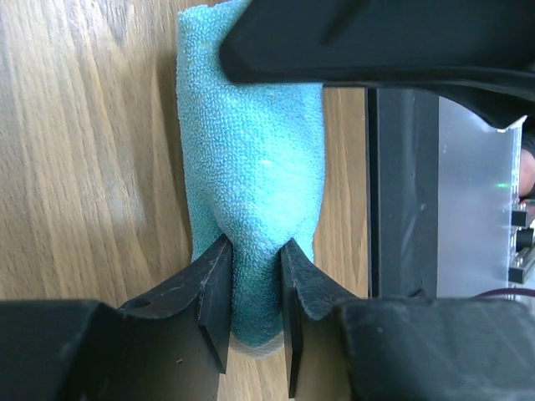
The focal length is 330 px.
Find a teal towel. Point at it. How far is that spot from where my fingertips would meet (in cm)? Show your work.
Where the fingertips would meet: pixel (257, 240), depth: about 14.9 cm
Teal towel: pixel (253, 148), depth: about 11.1 cm
Forward = object depth - fingertip depth = 11.1 - 14.9 = -3.8 cm
Right of the fingertips: about 0.0 cm
Down from the fingertips: about -3.5 cm
Distance = sqrt(forward^2 + right^2 + down^2) = sqrt((-3.8)^2 + 0.0^2 + (-3.5)^2) = 5.2 cm
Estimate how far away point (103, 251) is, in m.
0.128
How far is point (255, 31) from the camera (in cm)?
9.5
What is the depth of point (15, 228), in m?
0.109
